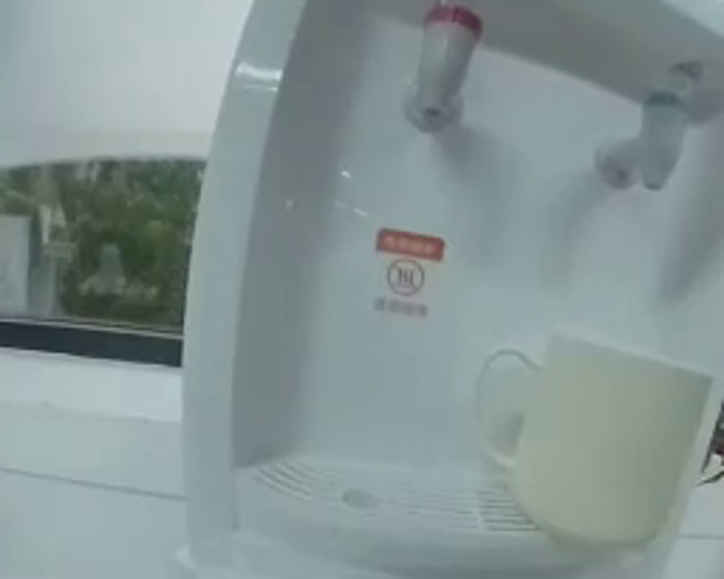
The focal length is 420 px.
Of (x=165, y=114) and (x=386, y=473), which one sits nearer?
(x=386, y=473)

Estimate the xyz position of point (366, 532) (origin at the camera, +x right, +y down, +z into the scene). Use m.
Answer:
(-0.004, 0.111, 0.181)

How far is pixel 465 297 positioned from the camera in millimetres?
230

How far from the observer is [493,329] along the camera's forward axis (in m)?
0.23

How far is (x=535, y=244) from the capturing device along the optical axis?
229 millimetres

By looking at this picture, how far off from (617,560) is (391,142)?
0.895ft

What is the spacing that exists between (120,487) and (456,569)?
0.49m

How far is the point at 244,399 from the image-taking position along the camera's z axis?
0.21m

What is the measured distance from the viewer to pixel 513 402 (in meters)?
0.20

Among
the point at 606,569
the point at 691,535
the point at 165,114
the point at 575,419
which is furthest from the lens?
the point at 165,114

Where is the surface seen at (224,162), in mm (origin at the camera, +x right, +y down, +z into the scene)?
(-62, -58, 211)

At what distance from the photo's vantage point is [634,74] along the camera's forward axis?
22.4cm

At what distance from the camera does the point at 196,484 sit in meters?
0.21

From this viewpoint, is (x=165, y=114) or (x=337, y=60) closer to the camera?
(x=337, y=60)

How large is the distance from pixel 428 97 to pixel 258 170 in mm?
80

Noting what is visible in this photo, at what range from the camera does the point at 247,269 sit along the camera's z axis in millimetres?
210
